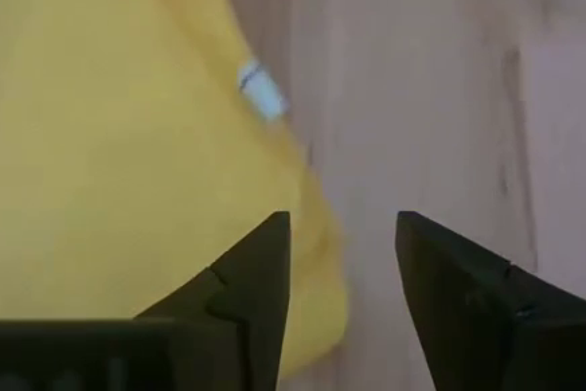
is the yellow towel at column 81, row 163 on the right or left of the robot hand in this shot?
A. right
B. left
B

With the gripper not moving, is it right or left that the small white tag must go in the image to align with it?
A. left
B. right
B

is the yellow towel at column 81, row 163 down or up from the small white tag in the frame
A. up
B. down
B

